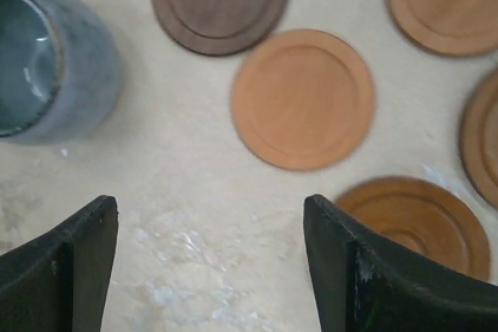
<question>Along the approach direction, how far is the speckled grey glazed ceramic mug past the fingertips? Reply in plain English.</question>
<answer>The forward offset of the speckled grey glazed ceramic mug from the gripper's fingertips along the gripper's axis is 165 mm.</answer>
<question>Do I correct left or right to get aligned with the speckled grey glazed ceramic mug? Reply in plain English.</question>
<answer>The side of the gripper that the speckled grey glazed ceramic mug is on is the left.</answer>
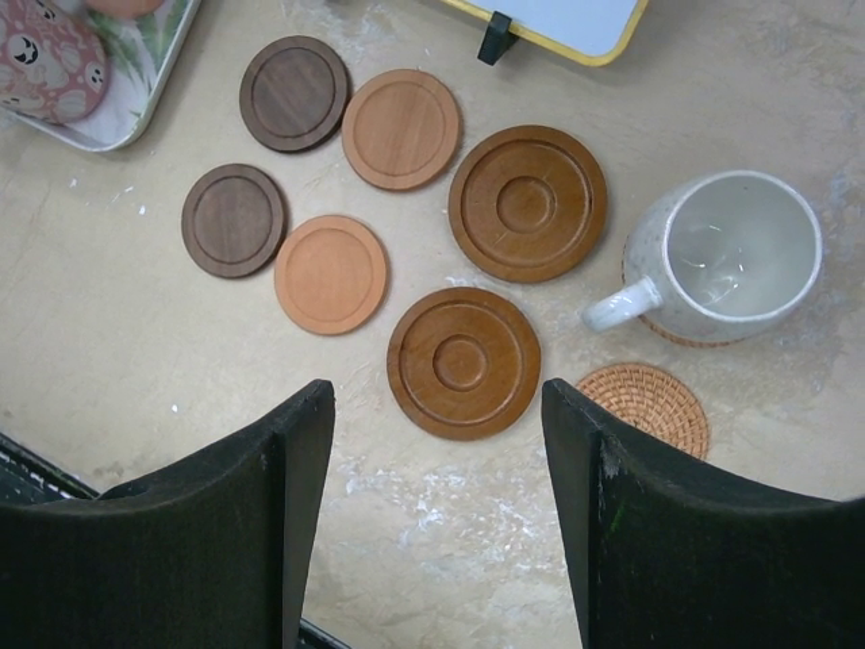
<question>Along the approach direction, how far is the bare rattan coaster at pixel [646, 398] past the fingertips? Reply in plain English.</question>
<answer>The forward offset of the bare rattan coaster at pixel [646, 398] from the gripper's fingertips along the gripper's axis is 109 mm.</answer>
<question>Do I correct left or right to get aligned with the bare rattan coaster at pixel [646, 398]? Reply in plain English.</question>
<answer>The side of the gripper that the bare rattan coaster at pixel [646, 398] is on is the right.</answer>
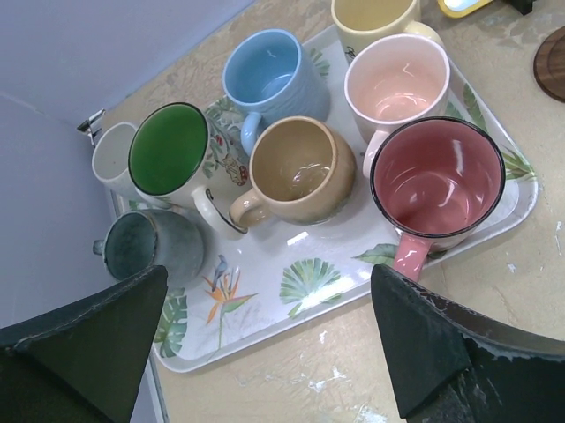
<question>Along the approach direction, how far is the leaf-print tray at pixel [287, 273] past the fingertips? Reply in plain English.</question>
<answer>The forward offset of the leaf-print tray from the gripper's fingertips along the gripper's axis is 129 mm.</answer>
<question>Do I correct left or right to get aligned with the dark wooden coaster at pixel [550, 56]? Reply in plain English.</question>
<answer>The side of the gripper that the dark wooden coaster is on is the right.</answer>
